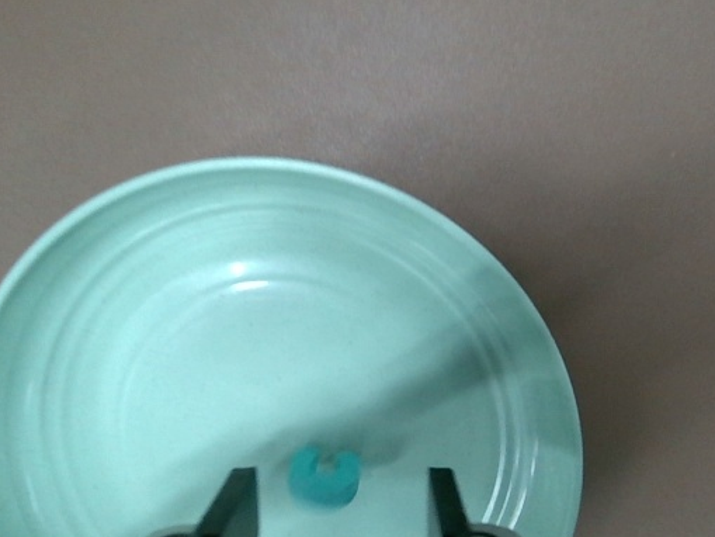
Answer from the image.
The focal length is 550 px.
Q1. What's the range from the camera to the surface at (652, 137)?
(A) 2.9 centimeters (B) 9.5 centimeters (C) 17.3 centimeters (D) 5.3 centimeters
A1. C

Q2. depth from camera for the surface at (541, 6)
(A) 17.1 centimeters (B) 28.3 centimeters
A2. A

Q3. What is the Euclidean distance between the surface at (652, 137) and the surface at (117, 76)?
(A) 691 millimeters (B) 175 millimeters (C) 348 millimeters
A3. B

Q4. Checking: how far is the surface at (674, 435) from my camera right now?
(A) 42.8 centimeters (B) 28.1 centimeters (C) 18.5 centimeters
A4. C

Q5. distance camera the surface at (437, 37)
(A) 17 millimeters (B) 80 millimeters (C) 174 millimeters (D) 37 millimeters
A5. C

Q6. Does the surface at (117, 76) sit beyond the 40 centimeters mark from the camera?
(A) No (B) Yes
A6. A

